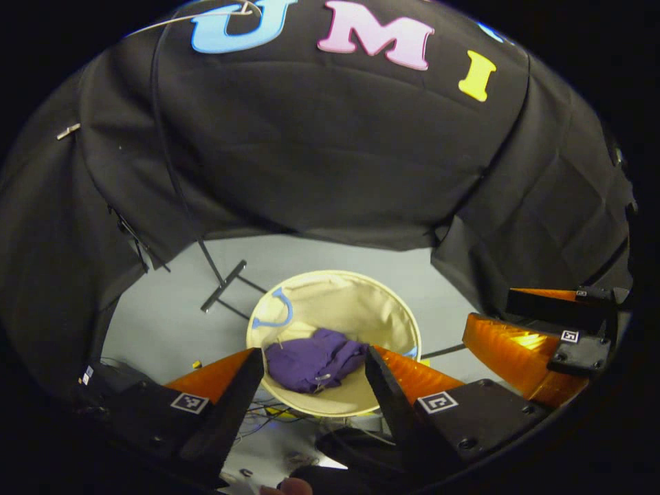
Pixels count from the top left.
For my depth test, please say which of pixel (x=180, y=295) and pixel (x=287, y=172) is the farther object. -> Pixel (x=180, y=295)
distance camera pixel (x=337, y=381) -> 0.523m
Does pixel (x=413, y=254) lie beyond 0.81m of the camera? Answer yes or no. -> Yes
